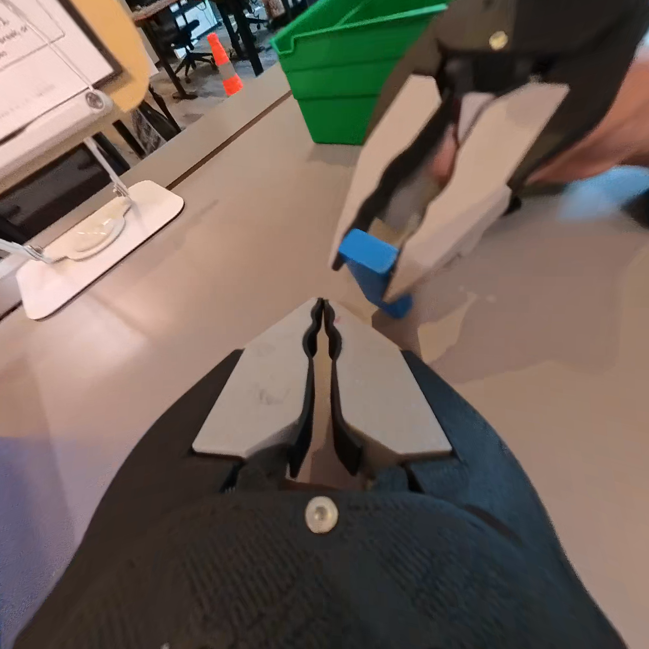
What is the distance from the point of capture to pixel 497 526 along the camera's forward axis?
0.05 metres

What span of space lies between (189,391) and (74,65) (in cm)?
33.4

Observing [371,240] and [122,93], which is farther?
[122,93]

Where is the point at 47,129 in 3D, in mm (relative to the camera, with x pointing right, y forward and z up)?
(-228, 224, 161)

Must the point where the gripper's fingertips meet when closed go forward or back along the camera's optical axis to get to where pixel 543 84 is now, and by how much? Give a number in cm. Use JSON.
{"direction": "back", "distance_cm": 4.8}

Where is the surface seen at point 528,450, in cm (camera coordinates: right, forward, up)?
(10.0, 13.4, -6.2)

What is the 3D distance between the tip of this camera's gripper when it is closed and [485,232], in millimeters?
147

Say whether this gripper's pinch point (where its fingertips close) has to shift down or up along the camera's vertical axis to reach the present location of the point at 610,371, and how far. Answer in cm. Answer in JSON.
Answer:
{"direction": "down", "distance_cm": 3.9}

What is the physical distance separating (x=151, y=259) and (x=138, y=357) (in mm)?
133

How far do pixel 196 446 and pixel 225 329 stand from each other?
173 mm

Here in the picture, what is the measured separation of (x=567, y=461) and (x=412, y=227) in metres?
0.18

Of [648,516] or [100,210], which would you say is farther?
[100,210]

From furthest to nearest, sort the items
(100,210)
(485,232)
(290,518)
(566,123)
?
(100,210) > (485,232) > (566,123) > (290,518)

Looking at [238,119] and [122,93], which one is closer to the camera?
[122,93]

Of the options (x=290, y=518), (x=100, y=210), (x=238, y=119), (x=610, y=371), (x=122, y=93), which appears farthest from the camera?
(x=238, y=119)

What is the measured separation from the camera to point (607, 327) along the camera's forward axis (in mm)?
152

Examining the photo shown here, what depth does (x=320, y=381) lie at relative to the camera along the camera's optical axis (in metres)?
0.18

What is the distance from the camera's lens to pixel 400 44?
0.22 meters

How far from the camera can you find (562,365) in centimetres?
14.8

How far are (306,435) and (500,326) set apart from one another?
0.494ft

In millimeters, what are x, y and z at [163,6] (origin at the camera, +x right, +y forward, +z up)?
(-1653, 2795, 3266)

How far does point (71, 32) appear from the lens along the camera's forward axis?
0.23 metres

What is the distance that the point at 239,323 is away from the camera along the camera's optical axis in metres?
0.23

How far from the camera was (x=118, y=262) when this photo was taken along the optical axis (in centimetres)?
33.1

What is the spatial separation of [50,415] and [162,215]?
25.6 centimetres

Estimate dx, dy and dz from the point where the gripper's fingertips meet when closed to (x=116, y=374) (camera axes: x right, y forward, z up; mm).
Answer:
(-178, 82, -58)

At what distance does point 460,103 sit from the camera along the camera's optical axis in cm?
13.8
